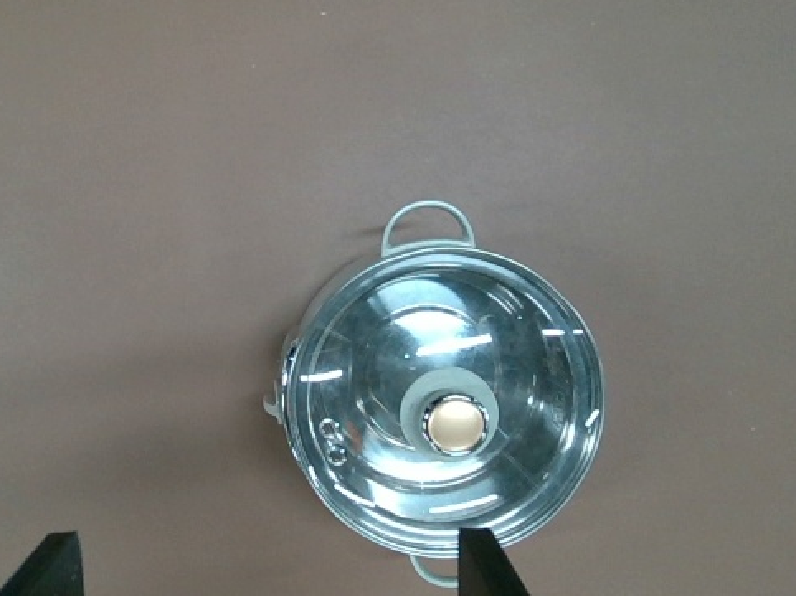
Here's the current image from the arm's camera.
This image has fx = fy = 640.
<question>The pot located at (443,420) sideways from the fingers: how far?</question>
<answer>Roughly 102 millimeters to the right.</answer>
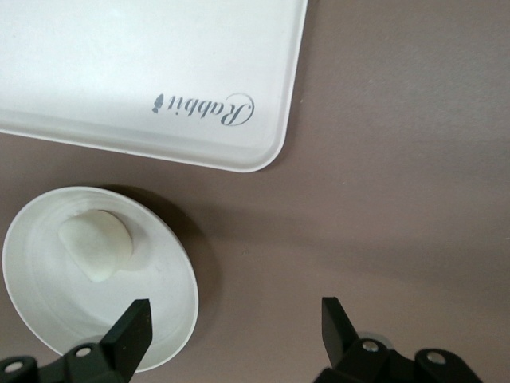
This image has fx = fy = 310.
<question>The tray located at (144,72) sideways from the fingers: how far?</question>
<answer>Roughly 82 millimeters to the left.</answer>
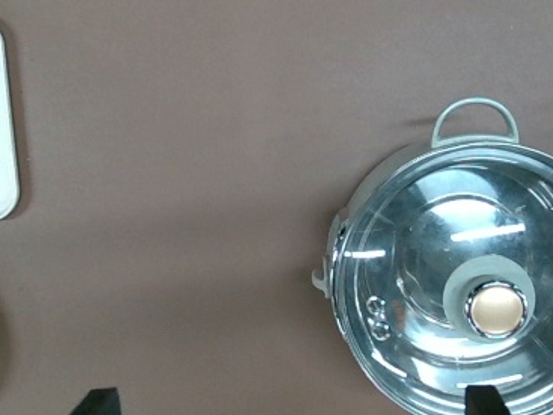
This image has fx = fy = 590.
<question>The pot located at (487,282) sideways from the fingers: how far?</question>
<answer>Roughly 127 millimeters to the right.</answer>
